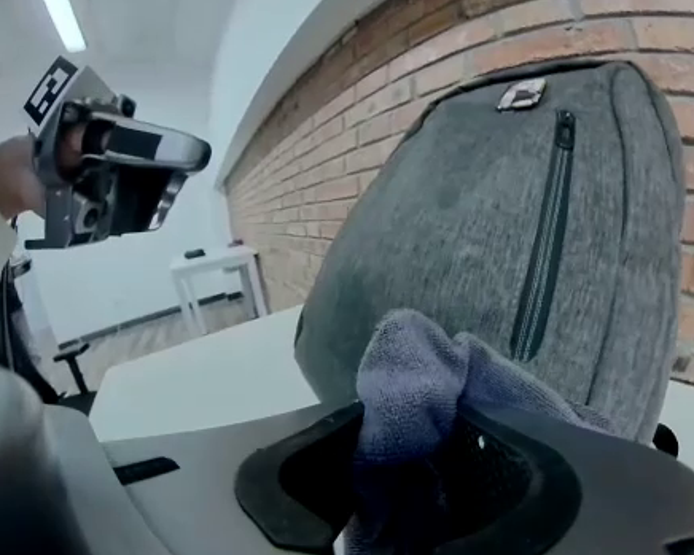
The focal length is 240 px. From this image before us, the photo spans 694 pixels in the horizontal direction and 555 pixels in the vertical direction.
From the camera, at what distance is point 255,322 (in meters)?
0.507

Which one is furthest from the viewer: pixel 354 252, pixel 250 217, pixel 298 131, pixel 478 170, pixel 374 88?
pixel 250 217

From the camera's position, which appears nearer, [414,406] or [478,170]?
[414,406]

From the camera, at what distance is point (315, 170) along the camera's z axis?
0.754 m

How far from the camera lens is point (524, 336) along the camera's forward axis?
0.077 m

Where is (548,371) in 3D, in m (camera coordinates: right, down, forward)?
(0.075, 0.037, 0.068)

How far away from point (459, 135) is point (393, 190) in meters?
0.081

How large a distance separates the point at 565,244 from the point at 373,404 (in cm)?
10.3

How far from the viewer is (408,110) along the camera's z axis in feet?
1.307

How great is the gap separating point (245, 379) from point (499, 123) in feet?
1.361

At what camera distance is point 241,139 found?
1291 mm

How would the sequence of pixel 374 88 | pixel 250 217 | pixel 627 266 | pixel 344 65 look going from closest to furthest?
pixel 627 266
pixel 374 88
pixel 344 65
pixel 250 217

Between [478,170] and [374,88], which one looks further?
[374,88]

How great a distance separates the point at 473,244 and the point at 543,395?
0.246 feet

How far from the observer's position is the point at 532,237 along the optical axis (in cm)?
8.3

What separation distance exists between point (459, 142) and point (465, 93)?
15.0 cm

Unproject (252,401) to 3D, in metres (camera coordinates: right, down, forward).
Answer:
(-0.120, 0.148, 0.277)

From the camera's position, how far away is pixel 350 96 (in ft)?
1.751

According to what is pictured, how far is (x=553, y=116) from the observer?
106mm

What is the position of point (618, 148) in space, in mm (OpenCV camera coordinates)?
(140, -74, 68)

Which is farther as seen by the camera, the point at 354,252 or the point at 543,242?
the point at 354,252

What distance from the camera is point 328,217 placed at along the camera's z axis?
0.739 meters

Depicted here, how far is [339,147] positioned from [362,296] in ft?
1.915
